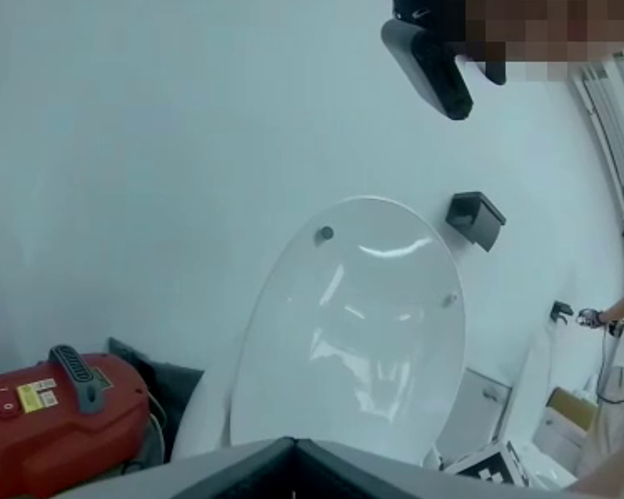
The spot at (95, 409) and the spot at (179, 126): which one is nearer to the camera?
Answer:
spot at (95, 409)
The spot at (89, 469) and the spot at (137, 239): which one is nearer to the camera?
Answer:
spot at (89, 469)
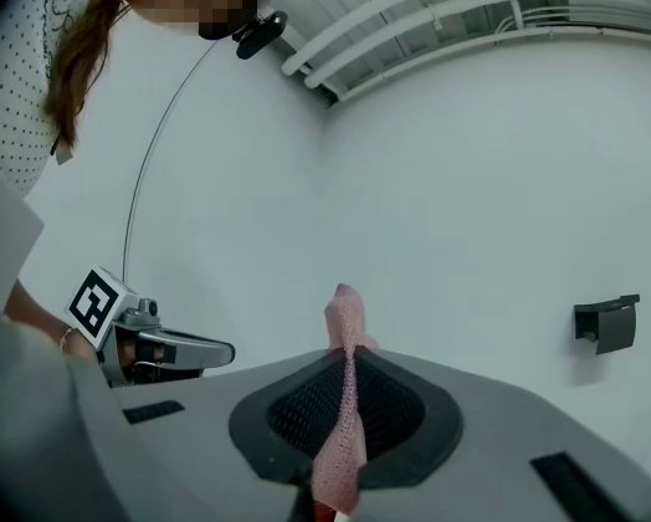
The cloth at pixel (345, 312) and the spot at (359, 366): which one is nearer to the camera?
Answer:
spot at (359, 366)
